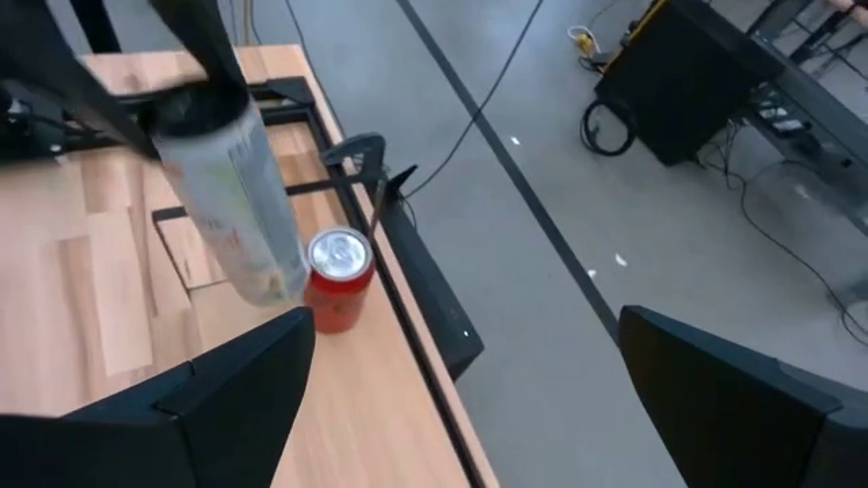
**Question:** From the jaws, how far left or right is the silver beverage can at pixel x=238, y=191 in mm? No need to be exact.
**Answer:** 113 millimetres to the left, roughly.

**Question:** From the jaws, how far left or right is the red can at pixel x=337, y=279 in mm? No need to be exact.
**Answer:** 90 millimetres to the left, roughly.

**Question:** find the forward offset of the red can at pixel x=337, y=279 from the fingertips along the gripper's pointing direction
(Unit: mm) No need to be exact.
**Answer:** Roughly 245 millimetres ahead of the tips.

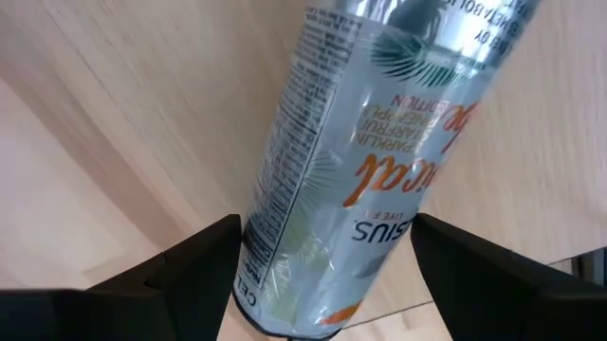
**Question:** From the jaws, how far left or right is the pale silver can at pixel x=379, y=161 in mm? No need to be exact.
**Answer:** 10 millimetres to the right, roughly.

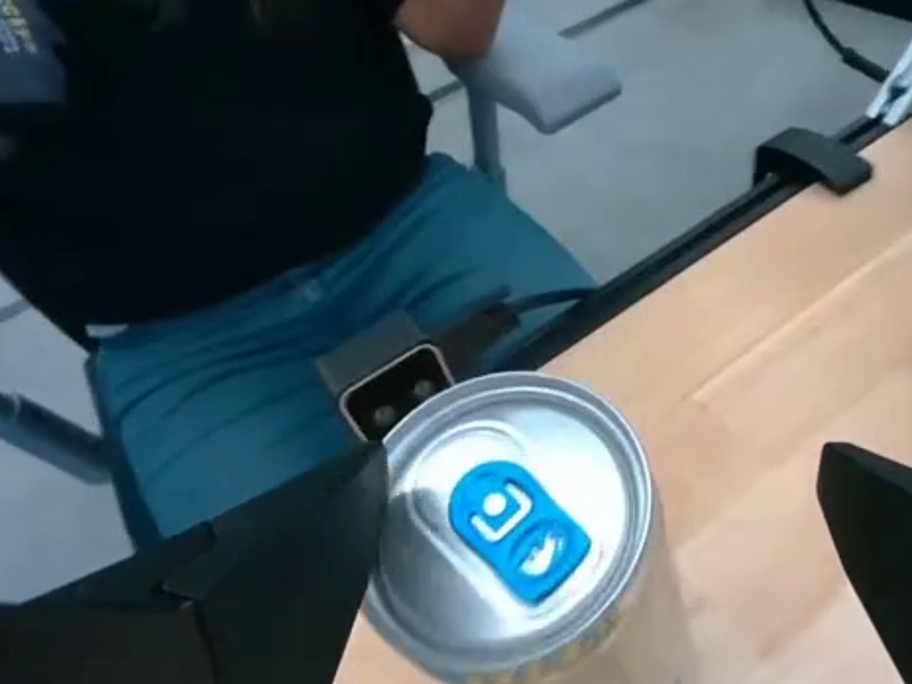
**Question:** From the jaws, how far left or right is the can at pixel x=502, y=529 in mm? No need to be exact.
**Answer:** 18 millimetres to the left, roughly.

